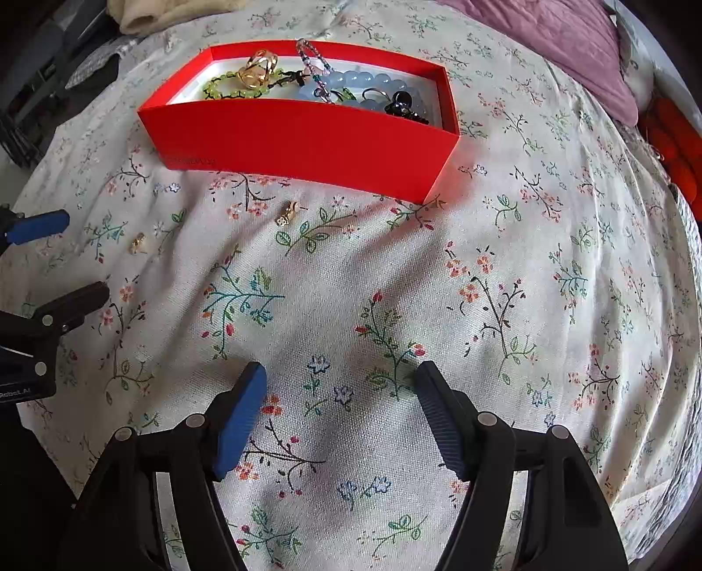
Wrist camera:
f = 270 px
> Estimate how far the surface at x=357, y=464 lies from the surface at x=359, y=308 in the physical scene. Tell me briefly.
The surface at x=359, y=308 and the surface at x=357, y=464 are 7.6 cm apart.
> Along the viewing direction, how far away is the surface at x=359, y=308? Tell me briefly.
Relative to the camera, the surface at x=359, y=308 sits at a depth of 13.4 cm.
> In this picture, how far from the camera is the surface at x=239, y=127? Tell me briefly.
From the viewpoint of this photo, the surface at x=239, y=127 is 11.5 cm away.
